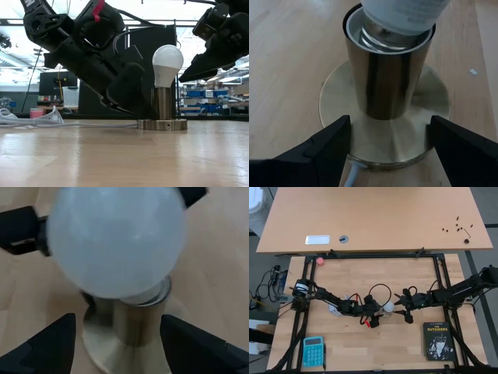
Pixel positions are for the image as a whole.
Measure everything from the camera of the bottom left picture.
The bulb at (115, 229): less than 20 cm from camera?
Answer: yep
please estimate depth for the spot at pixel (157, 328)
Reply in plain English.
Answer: Estimated at 18.0 cm.
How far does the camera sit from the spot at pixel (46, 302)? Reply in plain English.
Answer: About 23.3 cm from the camera.
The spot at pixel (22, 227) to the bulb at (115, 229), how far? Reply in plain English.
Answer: Around 10.9 cm, point to point.
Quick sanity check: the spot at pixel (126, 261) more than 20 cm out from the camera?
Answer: nope
